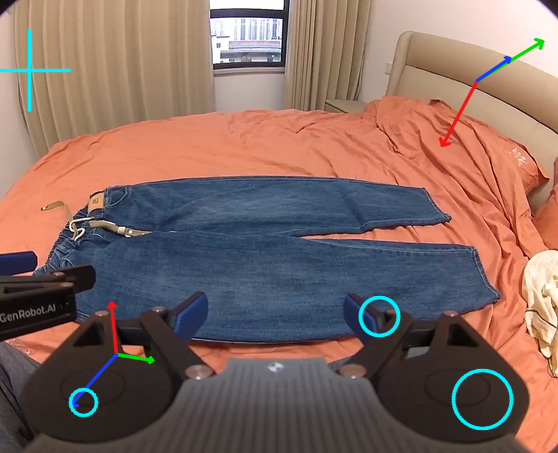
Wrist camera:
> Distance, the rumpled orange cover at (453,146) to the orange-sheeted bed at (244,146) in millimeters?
748
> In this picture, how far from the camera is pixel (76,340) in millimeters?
57
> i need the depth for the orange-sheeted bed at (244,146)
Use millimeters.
803
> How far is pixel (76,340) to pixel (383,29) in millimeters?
2148
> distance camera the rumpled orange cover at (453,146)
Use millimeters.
754
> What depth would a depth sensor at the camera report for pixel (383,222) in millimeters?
546
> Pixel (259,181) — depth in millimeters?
645
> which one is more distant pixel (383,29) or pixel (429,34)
pixel (383,29)
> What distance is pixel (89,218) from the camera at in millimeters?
487
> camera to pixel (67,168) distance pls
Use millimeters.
686
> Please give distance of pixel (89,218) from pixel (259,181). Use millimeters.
435
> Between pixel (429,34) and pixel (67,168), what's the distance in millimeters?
1852
